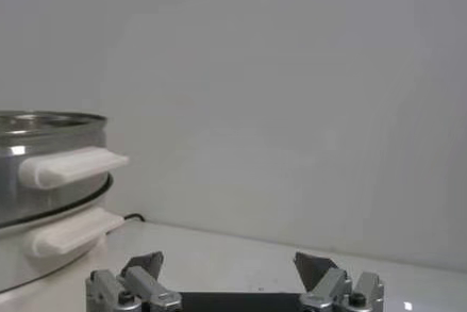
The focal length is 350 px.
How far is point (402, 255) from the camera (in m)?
0.556
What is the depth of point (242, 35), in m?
0.565
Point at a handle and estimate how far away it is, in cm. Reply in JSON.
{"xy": [52, 170], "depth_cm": 26.8}
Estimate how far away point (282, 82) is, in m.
0.559
